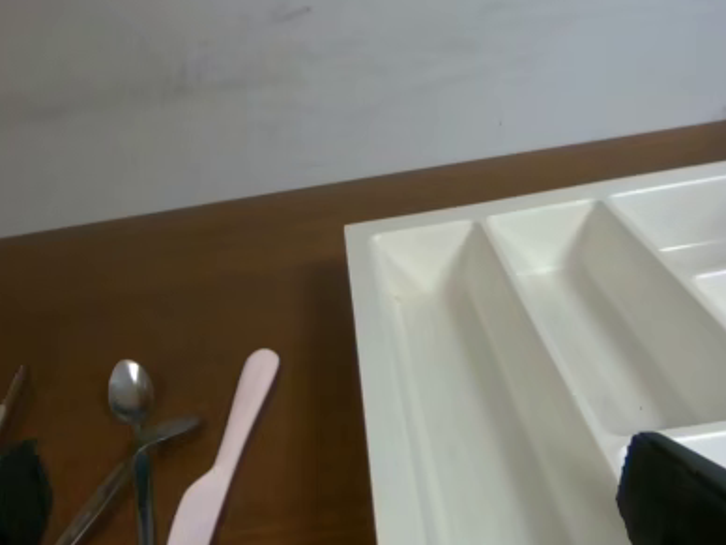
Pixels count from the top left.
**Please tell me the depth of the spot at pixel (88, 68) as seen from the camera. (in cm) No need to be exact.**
55 cm

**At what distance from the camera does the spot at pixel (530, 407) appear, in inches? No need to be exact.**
13 in

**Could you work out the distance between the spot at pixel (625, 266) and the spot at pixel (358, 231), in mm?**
173 mm

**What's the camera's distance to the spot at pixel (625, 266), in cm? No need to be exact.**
38 cm

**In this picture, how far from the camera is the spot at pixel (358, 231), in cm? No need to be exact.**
42 cm

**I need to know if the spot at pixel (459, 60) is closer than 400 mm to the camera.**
No

